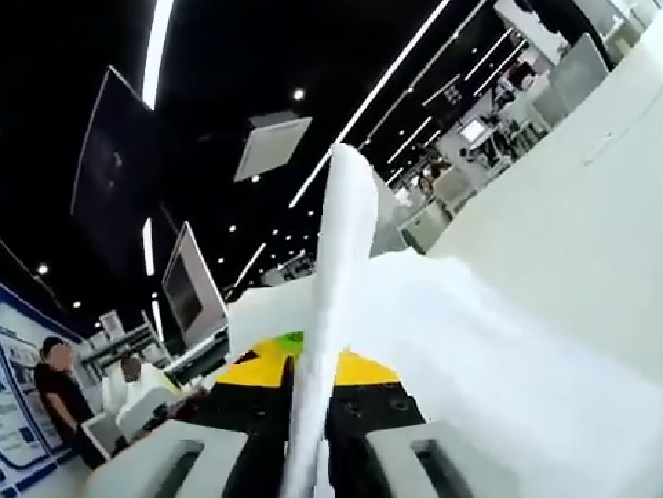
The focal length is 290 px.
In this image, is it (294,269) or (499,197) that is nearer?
(499,197)

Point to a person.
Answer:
(58, 393)

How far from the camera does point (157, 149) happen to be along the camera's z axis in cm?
54.2

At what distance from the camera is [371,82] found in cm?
391.6

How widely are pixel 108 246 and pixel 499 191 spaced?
1196mm

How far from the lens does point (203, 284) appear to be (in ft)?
1.926

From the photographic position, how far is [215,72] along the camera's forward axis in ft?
7.292

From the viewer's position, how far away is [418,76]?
15.381ft

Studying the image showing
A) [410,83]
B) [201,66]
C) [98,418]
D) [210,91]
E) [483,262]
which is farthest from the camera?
[410,83]

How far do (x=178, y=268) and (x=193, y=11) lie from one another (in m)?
2.157

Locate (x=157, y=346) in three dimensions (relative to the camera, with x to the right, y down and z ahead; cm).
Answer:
(-263.9, 158.8, 374.1)

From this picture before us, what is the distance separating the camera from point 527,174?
1.797 feet

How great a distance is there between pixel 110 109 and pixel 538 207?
931 millimetres

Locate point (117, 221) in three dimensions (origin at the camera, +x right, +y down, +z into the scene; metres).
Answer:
(-0.626, -0.069, 0.684)

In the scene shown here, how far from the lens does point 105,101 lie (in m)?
0.515

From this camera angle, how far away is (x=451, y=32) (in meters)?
3.837

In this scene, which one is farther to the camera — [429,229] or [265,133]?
[429,229]

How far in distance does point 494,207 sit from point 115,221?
1011 mm
